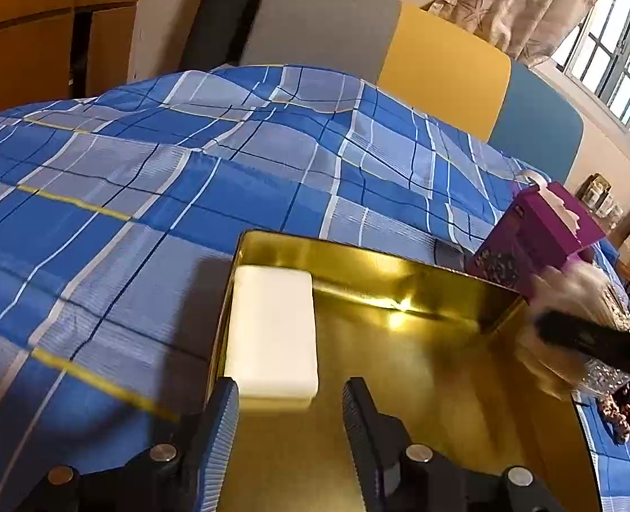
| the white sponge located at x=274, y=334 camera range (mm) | 224 |
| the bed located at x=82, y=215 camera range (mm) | 280 |
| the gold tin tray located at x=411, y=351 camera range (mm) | 277 |
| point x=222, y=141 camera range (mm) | 462 |
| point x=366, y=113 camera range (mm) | 635 |
